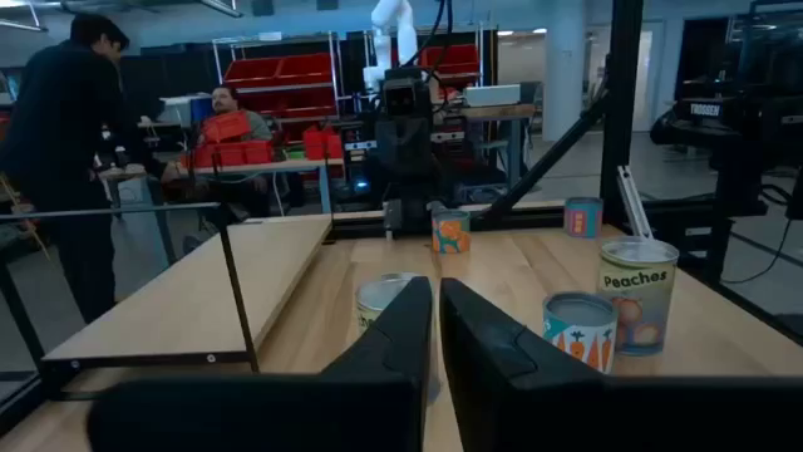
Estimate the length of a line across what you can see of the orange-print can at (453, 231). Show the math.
True span: about 6.0 cm
Opposite edges: (433, 231), (469, 231)
Span in the image = 469 - 433 = 36 px
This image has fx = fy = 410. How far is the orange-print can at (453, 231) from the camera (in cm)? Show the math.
Distance from the camera = focal length * true span / span in the image = 410 * 6.0 / 36 = 68.3 cm
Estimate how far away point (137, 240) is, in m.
3.572
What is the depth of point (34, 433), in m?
0.342
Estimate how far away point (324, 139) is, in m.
2.361
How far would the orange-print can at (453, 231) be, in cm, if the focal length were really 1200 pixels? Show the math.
Distance from the camera = focal length * true span / span in the image = 1200 * 6.0 / 36 = 200.0 cm
